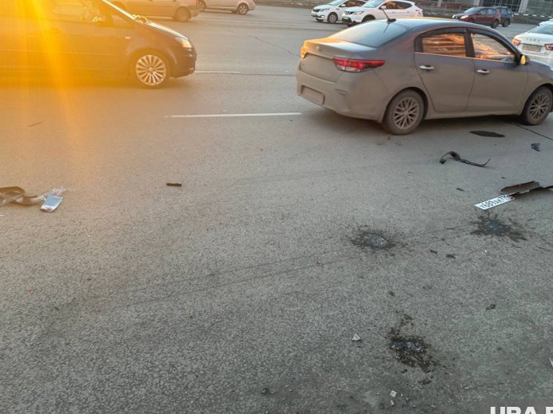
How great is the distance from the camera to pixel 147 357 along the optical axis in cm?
283

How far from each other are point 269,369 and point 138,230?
2.00 meters

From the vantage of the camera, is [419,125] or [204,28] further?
[204,28]

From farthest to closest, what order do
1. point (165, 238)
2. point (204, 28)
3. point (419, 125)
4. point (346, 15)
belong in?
point (346, 15), point (204, 28), point (419, 125), point (165, 238)

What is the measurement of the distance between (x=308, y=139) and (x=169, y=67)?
3.86 metres

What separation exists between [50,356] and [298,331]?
1.54 m

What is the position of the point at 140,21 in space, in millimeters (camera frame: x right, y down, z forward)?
(-2663, -3626, 9008)

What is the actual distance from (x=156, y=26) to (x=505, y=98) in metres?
6.73

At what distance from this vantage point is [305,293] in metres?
3.50

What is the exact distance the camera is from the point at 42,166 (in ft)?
17.4

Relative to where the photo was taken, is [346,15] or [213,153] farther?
[346,15]

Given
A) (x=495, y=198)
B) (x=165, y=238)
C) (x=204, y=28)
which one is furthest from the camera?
(x=204, y=28)

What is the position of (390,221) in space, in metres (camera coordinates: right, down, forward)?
(1.16, 0.15, 4.65)

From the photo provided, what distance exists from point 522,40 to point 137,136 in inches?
521

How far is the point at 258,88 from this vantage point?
391 inches

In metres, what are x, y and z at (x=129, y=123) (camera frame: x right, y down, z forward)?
(-2.25, -1.28, 7.04)

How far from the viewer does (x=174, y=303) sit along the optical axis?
130 inches

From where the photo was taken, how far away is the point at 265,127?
7.38 meters

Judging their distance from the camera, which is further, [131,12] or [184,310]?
[131,12]

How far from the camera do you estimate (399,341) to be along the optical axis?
308 cm

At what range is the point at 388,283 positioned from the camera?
366cm

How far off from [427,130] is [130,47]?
5727mm

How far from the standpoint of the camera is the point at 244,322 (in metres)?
3.17
